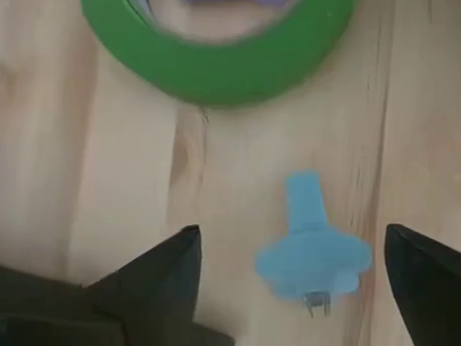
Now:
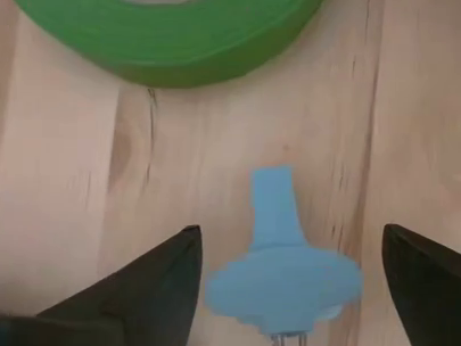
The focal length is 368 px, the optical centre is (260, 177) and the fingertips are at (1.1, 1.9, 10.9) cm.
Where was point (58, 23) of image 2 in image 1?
[137, 60]
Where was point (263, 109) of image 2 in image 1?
[293, 122]
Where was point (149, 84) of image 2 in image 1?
[201, 104]
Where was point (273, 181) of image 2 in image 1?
[304, 181]
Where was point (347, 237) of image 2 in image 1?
[363, 227]
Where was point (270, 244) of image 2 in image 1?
[301, 230]
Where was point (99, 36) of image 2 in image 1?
[168, 71]
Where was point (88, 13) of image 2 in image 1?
[160, 54]
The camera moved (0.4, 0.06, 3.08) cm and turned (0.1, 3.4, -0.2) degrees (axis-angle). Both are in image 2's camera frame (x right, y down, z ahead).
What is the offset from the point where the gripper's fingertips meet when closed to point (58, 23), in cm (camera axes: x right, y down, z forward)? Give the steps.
In image 1: (137, 60)
Lens distortion: small
With the camera's turn undone = (137, 60) rotated by (-0.1, -3.4, 0.2) degrees = (113, 58)
Parallax in x = 113 - 58 = 55 px
Pixels from centre = 113 - 260 = -147 px
Depth = (focal length · move right - pixels from centre · move ahead) / parallax = (368 · 0.4 - (-147) · 3.08) / 55 = (147.2 - (-452.76)) / 55 = 599.96 / 55 = 10.9 cm
Right of the camera = (x - centre x) · depth / focal length = (58 - 260) · 10.9 / 368 = -6.0 cm
Down from the camera = (y - centre y) · depth / focal length = (23 - 177) · 10.9 / 368 = -4.6 cm
Offset = (right, down, depth) - fingertips = (-6.0, -4.6, 10.9) - (1.1, 1.9, 10.9) = (-7.1, -6.5, 0.0) cm
If I closed now, would that point be between the fingertips? no
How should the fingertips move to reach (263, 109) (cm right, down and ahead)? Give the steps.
In image 1: (293, 122)
Lens distortion: small
With the camera's turn undone = (293, 122) rotated by (-0.1, -3.4, 0.2) degrees = (271, 123)
Parallax in y = 123 - 109 = 14 px
Pixels from centre = 123 - 177 = -54 px
Depth = (focal length · move down - pixels from centre · move ahead) / parallax = (368 · 0.06 - (-54) · 3.08) / 14 = (22.08 - (-166.32)) / 14 = 188.4 / 14 = 13.5 cm
Right of the camera = (x - centre x) · depth / focal length = (263 - 260) · 13.5 / 368 = 0.1 cm
Down from the camera = (y - centre y) · depth / focal length = (109 - 177) · 13.5 / 368 = -2.5 cm
Offset = (right, down, depth) - fingertips = (0.1, -2.5, 13.5) - (1.1, 1.9, 10.9) = (-1.0, -4.4, 2.6) cm
If I closed now, would that point be between the fingertips? no
